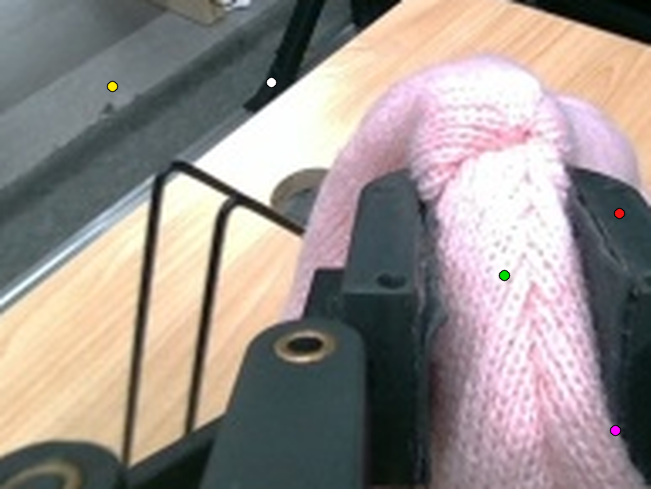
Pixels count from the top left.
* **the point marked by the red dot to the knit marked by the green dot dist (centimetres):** 1.8
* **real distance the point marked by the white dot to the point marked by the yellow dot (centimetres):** 35.0
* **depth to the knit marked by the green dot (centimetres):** 8.3
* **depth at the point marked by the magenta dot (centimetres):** 7.8
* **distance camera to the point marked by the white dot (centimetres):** 143.9
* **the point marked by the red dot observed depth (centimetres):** 8.8
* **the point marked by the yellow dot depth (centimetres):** 155.4
